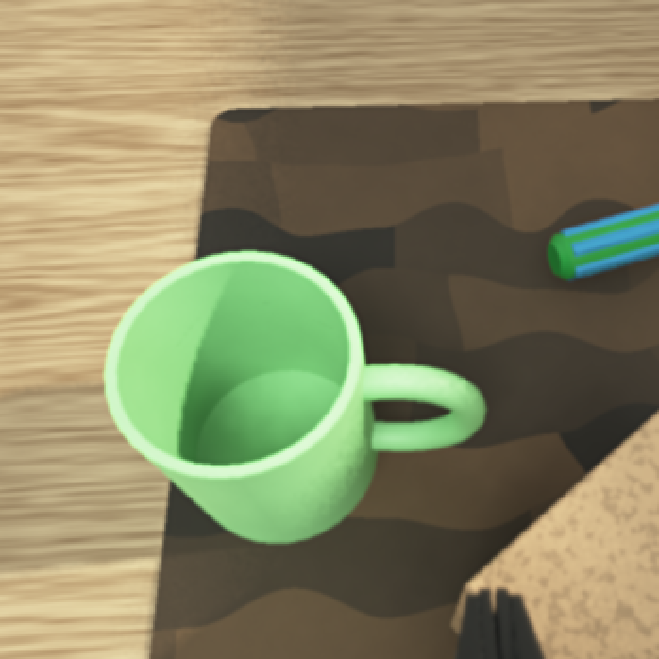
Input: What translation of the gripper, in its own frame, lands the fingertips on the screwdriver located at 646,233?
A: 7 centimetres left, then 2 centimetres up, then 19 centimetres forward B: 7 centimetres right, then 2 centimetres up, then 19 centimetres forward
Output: B
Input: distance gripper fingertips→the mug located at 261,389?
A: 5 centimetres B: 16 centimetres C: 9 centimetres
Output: B
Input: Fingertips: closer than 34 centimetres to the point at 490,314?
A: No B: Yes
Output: B
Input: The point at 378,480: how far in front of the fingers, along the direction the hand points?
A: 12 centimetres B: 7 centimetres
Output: A
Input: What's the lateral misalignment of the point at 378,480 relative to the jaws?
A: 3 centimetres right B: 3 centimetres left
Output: B
